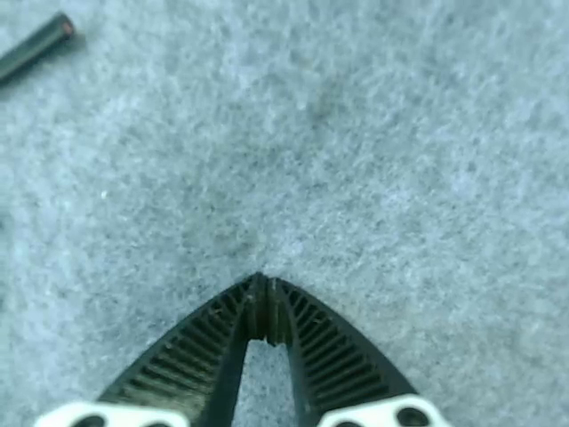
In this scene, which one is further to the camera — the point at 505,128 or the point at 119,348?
the point at 119,348

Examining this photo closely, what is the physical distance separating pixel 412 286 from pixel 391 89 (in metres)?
0.05

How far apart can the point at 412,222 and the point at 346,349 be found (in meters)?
0.04

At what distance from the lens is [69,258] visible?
0.11 metres

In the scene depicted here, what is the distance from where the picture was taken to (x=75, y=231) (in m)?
0.11

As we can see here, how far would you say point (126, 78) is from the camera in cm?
9.5

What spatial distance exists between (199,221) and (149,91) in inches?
1.36

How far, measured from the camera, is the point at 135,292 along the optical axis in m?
0.12

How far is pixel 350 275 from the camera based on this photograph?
0.11 metres

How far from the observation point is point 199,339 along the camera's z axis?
3.66 inches

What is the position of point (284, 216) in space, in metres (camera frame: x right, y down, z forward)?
(-0.002, 0.001, 0.107)

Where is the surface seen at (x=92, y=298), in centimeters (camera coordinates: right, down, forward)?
(-5.9, 2.5, 11.7)

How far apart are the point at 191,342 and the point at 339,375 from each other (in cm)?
3.4

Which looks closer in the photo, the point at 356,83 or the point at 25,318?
the point at 356,83

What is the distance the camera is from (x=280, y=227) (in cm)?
10.8

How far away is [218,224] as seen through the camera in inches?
4.22

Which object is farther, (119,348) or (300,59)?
(119,348)

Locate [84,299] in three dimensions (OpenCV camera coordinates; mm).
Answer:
(-61, 25, 117)

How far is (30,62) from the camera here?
0.10m

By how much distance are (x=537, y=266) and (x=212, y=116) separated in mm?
97

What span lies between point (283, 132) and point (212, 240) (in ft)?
0.11
